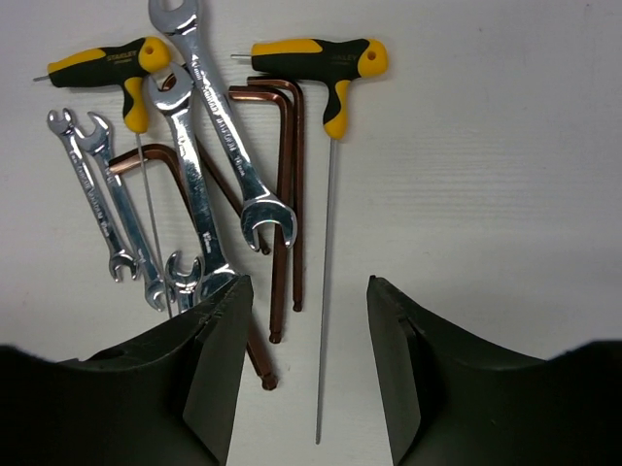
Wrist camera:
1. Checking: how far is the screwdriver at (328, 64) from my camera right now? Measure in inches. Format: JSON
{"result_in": 8.3}
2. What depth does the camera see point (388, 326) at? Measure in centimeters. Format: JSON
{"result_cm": 10.6}
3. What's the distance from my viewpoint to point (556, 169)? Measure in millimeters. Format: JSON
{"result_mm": 216}
